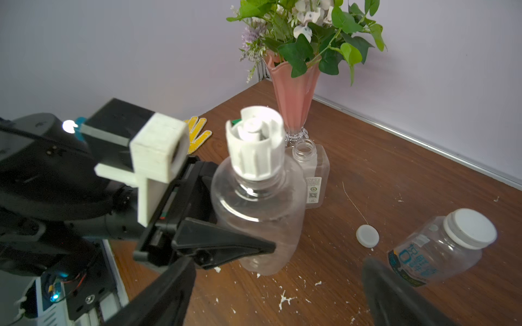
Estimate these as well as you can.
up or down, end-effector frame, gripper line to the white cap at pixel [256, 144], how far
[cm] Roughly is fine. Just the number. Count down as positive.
-6
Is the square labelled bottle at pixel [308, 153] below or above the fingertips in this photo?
above
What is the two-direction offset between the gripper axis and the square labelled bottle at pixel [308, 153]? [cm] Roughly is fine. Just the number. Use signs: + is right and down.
(7, 4)
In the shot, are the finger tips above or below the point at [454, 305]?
above
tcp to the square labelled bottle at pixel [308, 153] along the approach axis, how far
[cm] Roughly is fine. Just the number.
24
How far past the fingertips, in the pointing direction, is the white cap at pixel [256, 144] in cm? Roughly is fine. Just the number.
2
